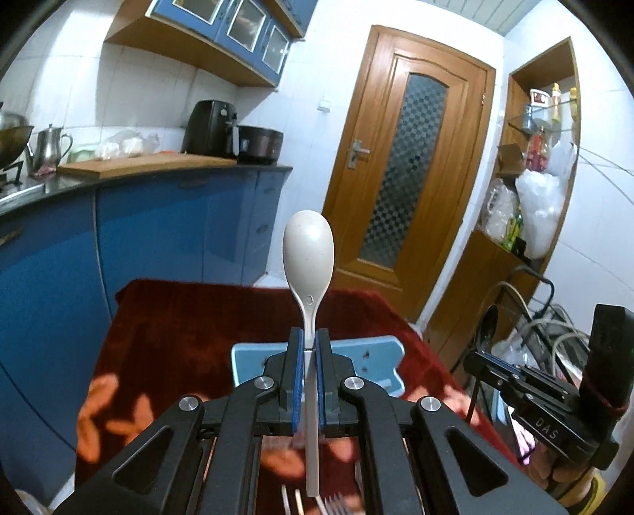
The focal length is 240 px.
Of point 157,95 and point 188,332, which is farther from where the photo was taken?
point 157,95

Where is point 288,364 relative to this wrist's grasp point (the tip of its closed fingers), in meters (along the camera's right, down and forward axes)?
(-0.009, 0.001, -0.041)

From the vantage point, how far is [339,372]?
88 millimetres

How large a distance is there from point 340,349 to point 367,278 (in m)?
1.368

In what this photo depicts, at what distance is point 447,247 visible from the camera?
1.385 meters

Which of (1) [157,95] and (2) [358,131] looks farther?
(2) [358,131]

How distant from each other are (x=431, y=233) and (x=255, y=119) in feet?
4.438

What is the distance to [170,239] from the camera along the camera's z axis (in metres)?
0.687

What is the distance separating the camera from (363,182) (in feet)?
4.495

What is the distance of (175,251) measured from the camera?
0.733 metres

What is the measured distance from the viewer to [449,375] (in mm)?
379

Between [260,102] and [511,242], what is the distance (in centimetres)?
166.0

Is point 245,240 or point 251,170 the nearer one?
point 251,170

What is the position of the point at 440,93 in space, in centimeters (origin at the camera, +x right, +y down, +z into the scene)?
(77.7, -107.6, 103.2)

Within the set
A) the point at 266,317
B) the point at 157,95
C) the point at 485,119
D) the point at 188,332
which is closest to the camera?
the point at 188,332

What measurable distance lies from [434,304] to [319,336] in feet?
5.229

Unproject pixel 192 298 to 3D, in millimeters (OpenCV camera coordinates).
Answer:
(-219, 50, 411)

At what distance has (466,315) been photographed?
1.035 m

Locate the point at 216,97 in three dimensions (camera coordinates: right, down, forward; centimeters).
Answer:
(-58.8, -106.9, 114.3)

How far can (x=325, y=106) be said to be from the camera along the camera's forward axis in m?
1.249

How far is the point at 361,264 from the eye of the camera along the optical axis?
1.571m

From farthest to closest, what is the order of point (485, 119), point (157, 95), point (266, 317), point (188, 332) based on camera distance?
point (485, 119), point (157, 95), point (266, 317), point (188, 332)

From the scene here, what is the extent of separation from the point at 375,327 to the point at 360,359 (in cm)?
20.0

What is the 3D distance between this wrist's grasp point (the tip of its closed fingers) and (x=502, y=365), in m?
0.157

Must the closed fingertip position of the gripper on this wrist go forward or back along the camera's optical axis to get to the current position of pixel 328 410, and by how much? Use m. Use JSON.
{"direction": "back", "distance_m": 0.060}

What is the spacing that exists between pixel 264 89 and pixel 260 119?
0.222m

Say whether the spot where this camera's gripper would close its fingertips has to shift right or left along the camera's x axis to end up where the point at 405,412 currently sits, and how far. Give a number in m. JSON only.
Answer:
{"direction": "right", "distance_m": 0.032}
